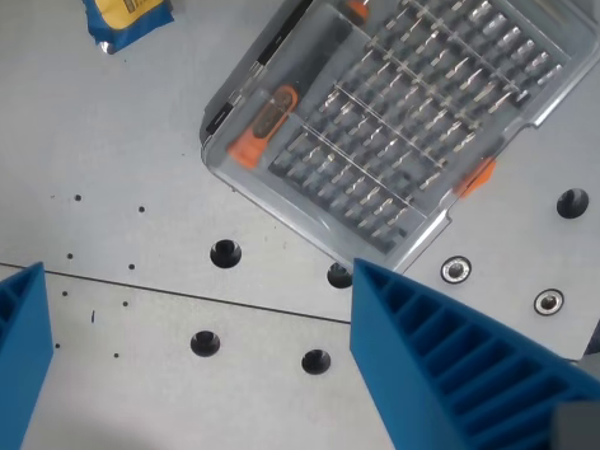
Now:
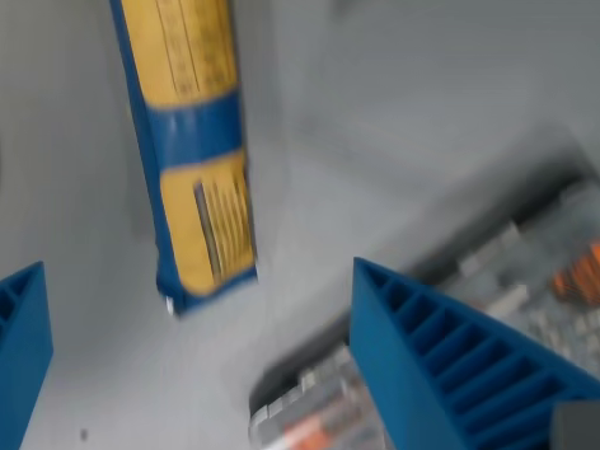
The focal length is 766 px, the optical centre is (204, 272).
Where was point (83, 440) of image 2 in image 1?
[78, 203]
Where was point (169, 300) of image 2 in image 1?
[103, 44]
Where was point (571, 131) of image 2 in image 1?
out of view
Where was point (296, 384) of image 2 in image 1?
[231, 108]
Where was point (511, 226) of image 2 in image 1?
out of view
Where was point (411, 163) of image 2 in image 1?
out of view
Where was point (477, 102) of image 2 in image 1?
out of view
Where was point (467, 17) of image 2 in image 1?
out of view
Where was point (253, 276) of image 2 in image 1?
[170, 19]
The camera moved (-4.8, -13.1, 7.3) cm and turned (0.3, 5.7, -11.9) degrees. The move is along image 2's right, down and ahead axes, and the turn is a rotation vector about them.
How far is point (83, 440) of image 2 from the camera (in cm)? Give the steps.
In image 1: (78, 203)
Lens distortion: small
Without the rotation = (78, 203) rotated by (-0.3, -5.7, 11.9) degrees = (16, 173)
Parallax in y = 173 - 440 = -267 px
Pixels from centre = 173 - 272 = -99 px
Depth = (focal length × move down - pixels from centre × move ahead) / parallax = (766 × (-13.1) - (-99) × 7.3) / (-267) = (-10034.6 - (-722.7)) / (-267) = -9311.9 / (-267) = 34.9 cm
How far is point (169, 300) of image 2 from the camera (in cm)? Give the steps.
In image 1: (103, 44)
Lens distortion: small
Without the rotation = (103, 44) rotated by (-0.3, -5.7, 11.9) degrees = (75, 21)
Parallax in y = 21 - 300 = -279 px
Pixels from centre = 21 - 272 = -251 px
Depth = (focal length × move down - pixels from centre × move ahead) / parallax = (766 × (-13.1) - (-251) × 7.3) / (-279) = (-10034.6 - (-1832.3)) / (-279) = -8202.3 / (-279) = 29.4 cm
